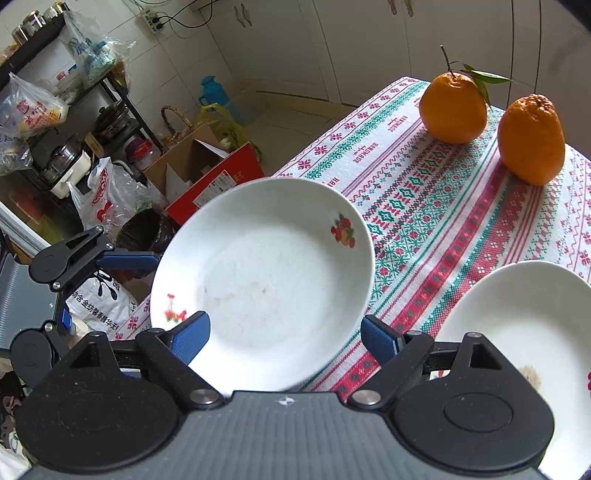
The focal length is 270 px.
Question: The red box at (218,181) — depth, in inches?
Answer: 29.5 in

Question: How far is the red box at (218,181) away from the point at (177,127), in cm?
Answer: 88.8 cm

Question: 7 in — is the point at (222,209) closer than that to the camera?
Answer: No

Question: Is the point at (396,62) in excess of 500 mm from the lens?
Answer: Yes

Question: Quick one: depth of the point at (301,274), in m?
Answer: 0.216 m

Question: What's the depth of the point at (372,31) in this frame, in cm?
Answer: 71.6 cm

